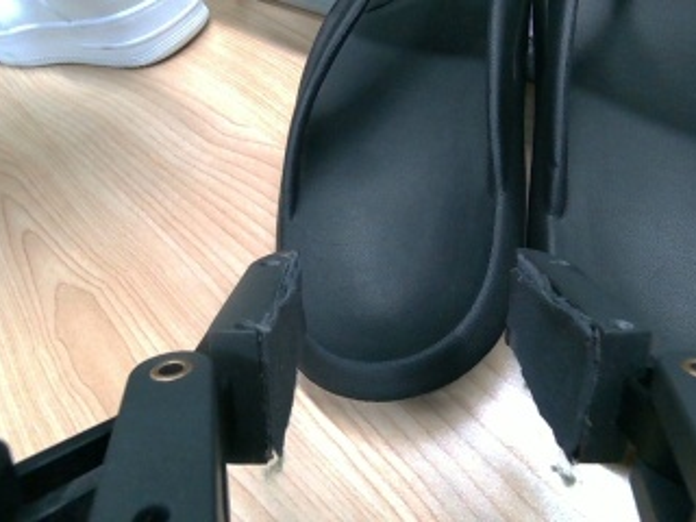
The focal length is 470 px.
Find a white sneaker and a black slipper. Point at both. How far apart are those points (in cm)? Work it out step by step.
White sneaker: pixel (114, 33), depth: about 32.9 cm
Black slipper: pixel (403, 192), depth: about 17.6 cm
Gap across the image: about 23.4 cm
Depth gap = 32.9 - 17.6 = 15.3 cm
Distance = sqrt(gap across the image^2 + depth gap^2) = sqrt(23.4^2 + 15.3^2) = 28.0 cm
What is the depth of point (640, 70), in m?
0.179
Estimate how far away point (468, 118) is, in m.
0.187
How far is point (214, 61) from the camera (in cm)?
32.9
